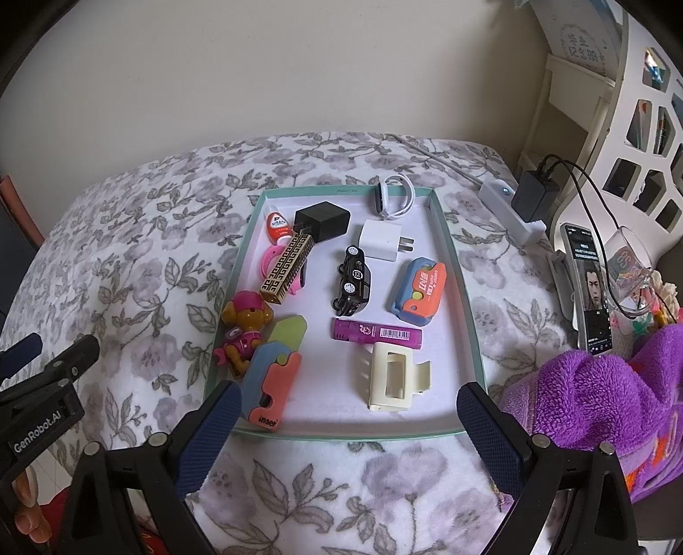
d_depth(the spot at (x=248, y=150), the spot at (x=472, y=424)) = 410 millimetres
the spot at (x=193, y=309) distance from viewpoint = 273 millimetres
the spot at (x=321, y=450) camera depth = 185 millimetres
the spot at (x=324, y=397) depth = 211 millimetres
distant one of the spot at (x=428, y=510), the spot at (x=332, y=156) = The spot at (x=332, y=156)
